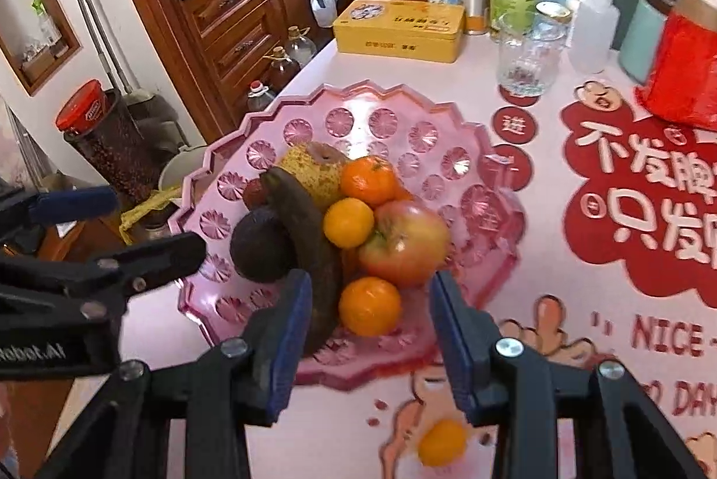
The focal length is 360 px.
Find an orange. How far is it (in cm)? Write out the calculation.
Position in the image: (370, 301)
Opposite edges: (338, 306), (401, 306)
Span in pixels = 401 - 338 = 63 px
Real span: about 4.0 cm
Depth = focal length * real span / span in pixels = 360 * 4.0 / 63 = 22.9 cm
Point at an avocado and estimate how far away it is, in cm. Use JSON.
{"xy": [260, 244], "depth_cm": 24.8}
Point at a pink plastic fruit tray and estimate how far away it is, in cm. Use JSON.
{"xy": [444, 160], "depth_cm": 31.0}
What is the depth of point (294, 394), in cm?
23.7
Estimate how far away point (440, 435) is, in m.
0.188
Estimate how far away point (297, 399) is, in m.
0.235
